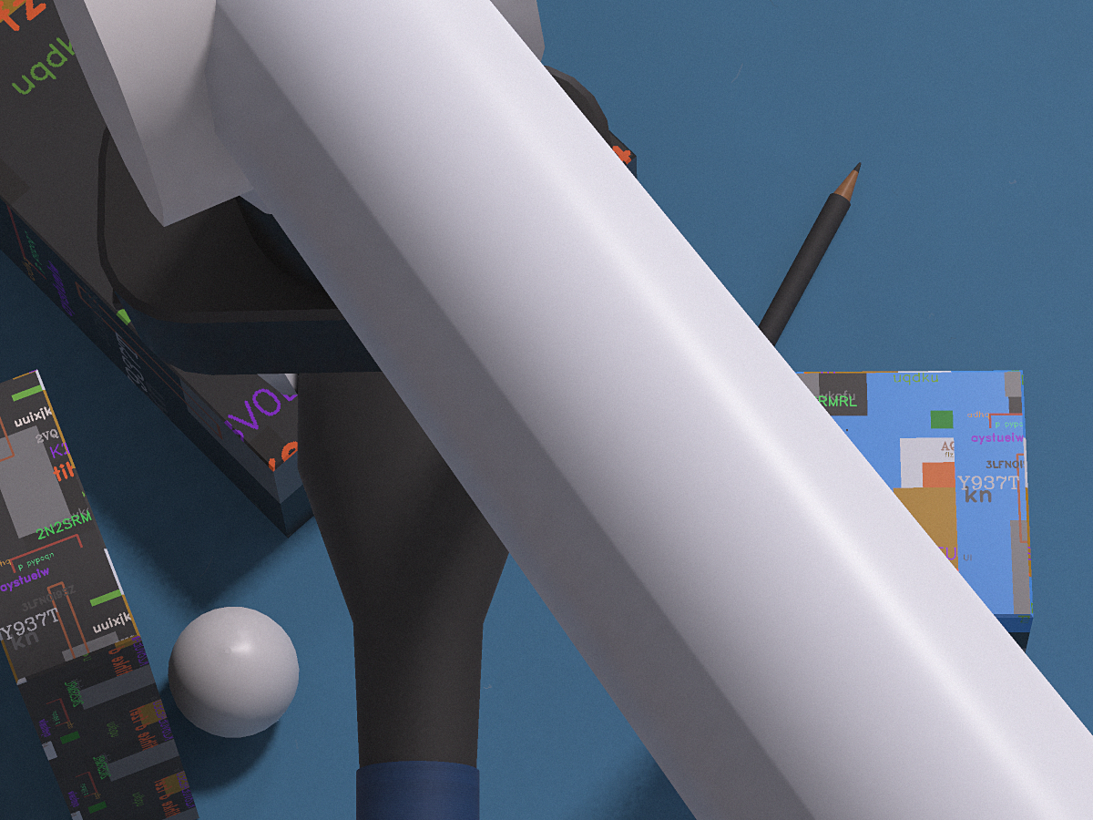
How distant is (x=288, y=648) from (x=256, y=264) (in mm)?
507

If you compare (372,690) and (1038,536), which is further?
(1038,536)

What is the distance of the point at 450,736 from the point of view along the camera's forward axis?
41.85 inches

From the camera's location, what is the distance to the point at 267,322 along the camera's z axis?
94.1cm

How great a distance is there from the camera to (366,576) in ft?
3.511

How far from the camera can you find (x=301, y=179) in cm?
74.9

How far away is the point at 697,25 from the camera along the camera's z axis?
5.102 ft

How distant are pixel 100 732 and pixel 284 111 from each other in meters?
0.611

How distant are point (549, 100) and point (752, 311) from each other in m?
0.773

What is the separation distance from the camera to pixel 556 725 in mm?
1457

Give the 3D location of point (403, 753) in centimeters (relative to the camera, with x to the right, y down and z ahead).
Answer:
(-3.4, 8.2, 106.0)

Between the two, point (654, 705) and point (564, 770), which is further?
point (564, 770)

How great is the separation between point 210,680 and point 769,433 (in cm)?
77.4

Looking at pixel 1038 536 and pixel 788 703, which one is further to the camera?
pixel 1038 536

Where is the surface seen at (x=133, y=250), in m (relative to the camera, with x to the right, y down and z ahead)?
(-0.088, -0.034, 0.944)

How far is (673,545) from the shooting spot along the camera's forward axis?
0.655 metres

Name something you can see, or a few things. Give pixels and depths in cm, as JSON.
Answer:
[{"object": "pen", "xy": [808, 259], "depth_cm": 151.1}]

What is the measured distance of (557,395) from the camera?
2.242 feet
